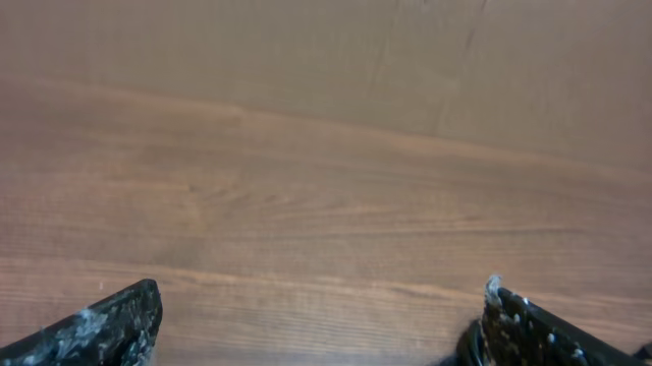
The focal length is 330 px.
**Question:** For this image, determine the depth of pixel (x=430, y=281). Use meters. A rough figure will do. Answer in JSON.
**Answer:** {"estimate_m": 0.34}

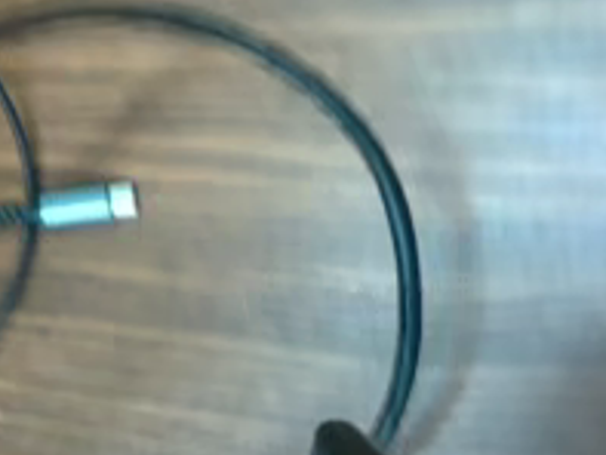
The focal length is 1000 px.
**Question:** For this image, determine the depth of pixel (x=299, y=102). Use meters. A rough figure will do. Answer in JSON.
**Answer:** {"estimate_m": 0.28}

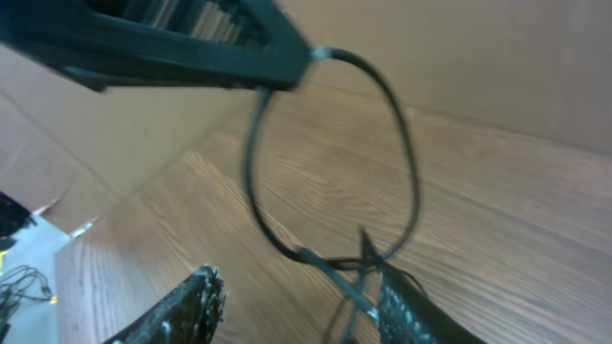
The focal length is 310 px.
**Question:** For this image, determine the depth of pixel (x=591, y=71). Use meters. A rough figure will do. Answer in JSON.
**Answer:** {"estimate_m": 0.40}

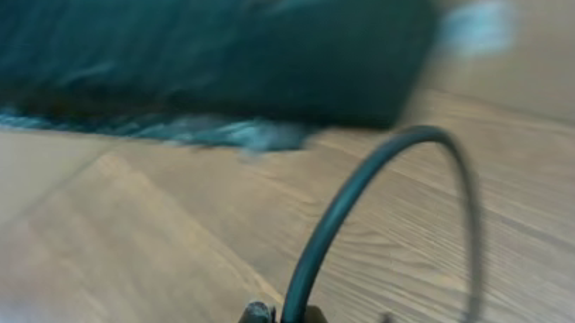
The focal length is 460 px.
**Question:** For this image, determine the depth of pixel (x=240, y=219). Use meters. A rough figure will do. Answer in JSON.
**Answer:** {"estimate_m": 0.63}

